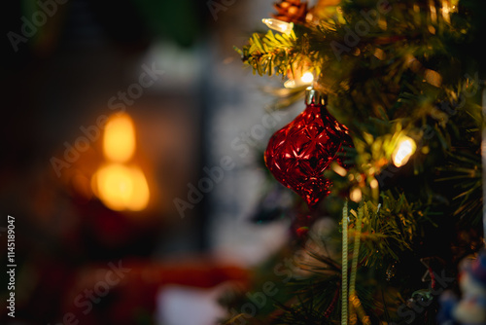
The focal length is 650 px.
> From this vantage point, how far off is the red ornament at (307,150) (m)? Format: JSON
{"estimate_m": 0.481}
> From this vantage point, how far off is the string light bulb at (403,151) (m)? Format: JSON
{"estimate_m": 0.464}
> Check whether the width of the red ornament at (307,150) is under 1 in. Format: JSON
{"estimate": false}
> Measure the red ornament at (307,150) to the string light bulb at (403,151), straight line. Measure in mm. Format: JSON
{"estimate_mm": 69}
